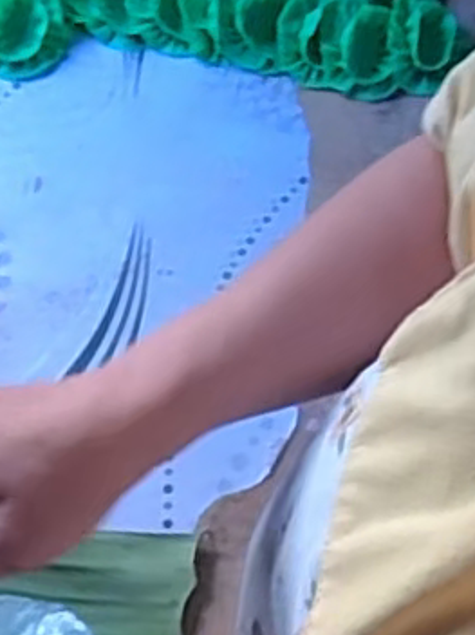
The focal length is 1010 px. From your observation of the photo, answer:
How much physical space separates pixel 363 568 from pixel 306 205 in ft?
1.264

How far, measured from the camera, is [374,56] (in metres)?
0.674

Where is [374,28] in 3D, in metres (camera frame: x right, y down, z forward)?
(0.094, -0.198, 0.673)

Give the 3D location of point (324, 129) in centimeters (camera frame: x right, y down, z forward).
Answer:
(5.9, -12.7, 67.4)

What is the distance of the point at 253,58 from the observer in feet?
2.258

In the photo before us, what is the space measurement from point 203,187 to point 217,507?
0.205m

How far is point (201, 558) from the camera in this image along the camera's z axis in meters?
0.576

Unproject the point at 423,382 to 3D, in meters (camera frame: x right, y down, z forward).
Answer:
(0.055, 0.019, 0.303)

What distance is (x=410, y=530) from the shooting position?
28.8cm

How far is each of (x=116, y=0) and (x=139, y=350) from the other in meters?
0.389

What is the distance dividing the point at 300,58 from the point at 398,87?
70 mm

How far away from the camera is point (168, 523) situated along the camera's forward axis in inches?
22.92

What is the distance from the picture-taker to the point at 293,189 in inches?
25.94

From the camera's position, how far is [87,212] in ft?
2.153

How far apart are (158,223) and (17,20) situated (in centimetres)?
18.4

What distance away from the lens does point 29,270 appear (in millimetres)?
642

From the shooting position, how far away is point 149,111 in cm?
68.5
